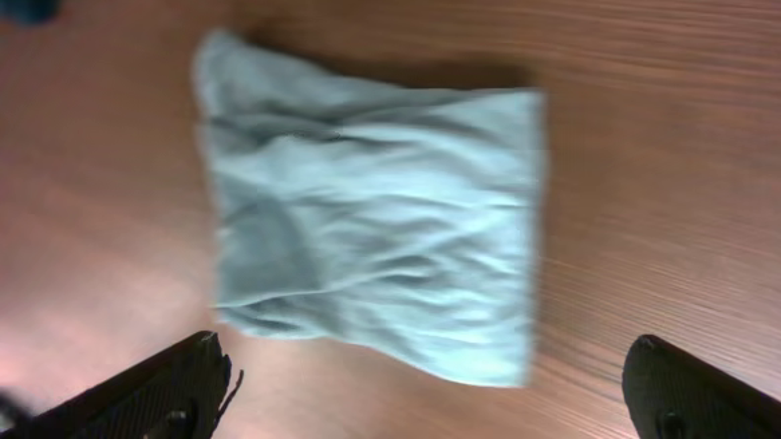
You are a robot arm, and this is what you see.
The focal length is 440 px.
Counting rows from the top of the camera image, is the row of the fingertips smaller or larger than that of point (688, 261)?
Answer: larger
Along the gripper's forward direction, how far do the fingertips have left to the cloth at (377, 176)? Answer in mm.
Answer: approximately 150 mm
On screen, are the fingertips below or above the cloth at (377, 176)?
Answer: below
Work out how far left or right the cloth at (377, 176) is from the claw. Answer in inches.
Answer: left by 1.1 in
